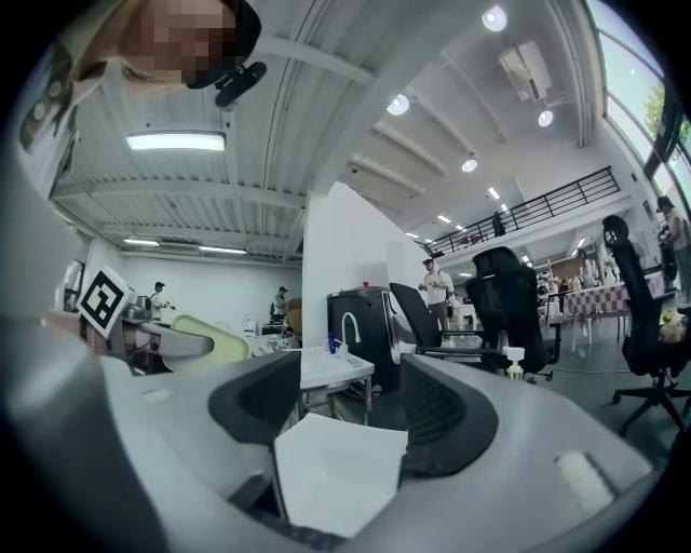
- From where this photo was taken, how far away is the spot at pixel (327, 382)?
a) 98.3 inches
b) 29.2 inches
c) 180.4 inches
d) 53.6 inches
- b) 29.2 inches
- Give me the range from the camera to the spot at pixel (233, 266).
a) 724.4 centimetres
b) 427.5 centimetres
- b) 427.5 centimetres
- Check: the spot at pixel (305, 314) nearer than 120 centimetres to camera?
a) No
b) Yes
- a) No
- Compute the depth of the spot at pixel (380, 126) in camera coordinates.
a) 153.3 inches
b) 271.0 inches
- a) 153.3 inches
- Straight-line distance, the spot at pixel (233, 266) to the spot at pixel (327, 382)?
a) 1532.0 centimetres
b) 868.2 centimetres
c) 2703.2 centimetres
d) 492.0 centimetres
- d) 492.0 centimetres
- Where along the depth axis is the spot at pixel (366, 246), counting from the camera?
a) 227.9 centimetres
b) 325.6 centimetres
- b) 325.6 centimetres
